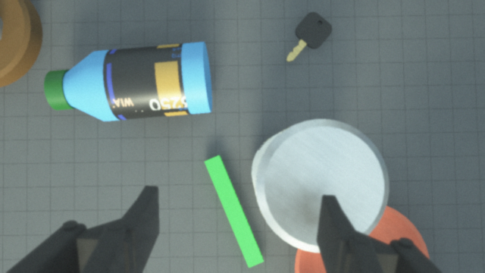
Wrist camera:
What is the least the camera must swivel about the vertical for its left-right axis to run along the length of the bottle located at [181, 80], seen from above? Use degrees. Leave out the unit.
5

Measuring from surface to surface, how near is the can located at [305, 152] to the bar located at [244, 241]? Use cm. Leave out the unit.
1.6

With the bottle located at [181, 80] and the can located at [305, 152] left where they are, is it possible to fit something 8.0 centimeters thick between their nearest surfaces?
no

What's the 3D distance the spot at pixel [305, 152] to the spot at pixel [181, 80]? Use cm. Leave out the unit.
11.2

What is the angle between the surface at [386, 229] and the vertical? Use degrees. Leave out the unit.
56

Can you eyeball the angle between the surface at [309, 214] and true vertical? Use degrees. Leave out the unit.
90

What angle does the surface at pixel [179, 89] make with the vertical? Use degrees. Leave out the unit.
63

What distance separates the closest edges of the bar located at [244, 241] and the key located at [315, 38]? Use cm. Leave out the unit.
9.6

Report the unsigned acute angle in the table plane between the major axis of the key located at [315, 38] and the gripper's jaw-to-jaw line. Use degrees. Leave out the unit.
52

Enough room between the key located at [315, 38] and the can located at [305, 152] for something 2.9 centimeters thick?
yes

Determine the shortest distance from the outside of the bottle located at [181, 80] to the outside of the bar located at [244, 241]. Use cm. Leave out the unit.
3.6

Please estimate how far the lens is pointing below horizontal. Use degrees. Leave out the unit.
88

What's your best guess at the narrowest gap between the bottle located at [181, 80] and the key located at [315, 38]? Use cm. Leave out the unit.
6.4

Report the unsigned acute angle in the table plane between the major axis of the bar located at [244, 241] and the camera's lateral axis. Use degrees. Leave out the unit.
67

